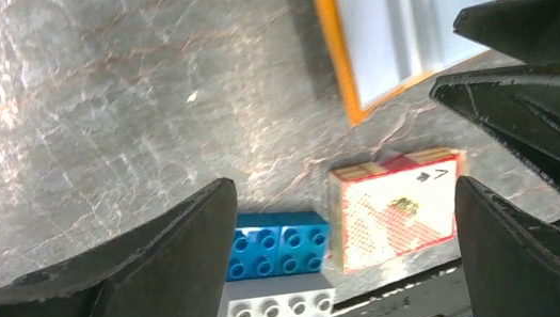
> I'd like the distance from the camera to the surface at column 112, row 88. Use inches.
9.2
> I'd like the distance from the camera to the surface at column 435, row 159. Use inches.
11.9
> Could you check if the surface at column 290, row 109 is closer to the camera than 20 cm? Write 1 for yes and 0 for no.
0
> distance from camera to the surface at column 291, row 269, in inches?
11.0
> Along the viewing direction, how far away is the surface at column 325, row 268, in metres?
0.316
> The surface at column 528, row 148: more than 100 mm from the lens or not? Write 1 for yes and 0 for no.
1
